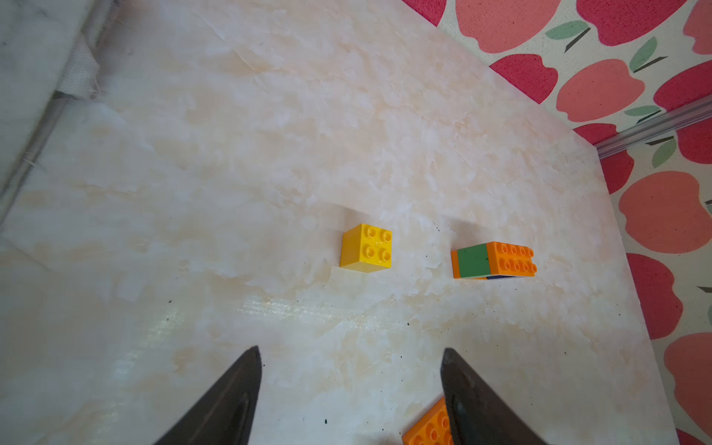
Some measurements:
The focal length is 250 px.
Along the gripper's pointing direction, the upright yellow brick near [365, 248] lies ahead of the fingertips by 4.4 inches.
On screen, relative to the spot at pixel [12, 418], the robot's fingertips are higher.
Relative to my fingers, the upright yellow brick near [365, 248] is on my right.
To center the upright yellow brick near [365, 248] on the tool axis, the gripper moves 0.5 inches right and 1.0 inches down.
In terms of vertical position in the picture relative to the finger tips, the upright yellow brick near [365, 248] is further up.
